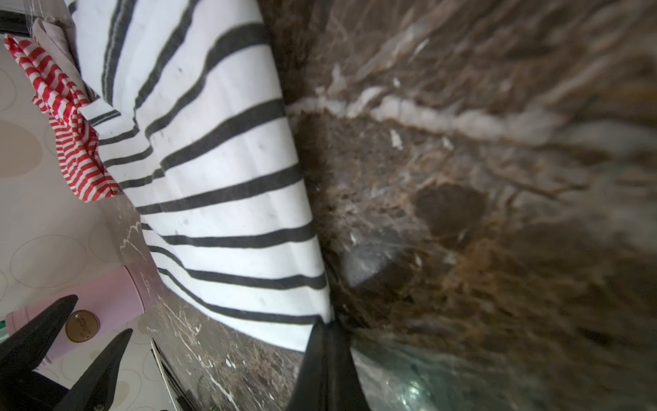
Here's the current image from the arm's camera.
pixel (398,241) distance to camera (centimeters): 6.9
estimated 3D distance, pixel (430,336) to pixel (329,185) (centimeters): 5.5
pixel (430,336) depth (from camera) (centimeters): 7.1
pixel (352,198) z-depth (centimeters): 7.5
